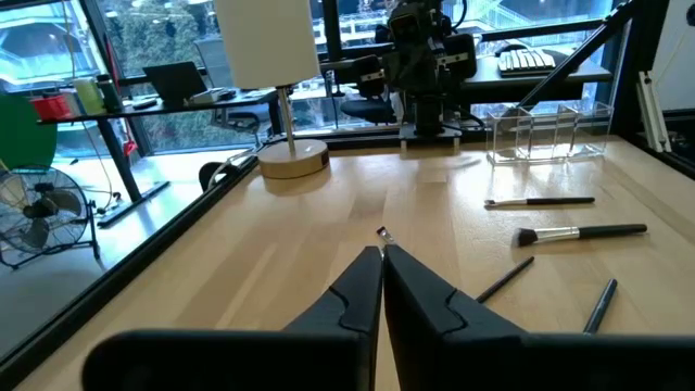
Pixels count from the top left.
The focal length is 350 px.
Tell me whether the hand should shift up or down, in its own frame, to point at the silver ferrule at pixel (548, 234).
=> down
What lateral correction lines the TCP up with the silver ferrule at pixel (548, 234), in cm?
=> right 21.3 cm
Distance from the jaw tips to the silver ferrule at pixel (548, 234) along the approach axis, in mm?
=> about 263 mm
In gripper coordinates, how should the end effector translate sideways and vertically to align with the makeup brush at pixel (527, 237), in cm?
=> right 18.5 cm, then down 11.7 cm
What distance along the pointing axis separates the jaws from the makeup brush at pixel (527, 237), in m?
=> about 0.256 m
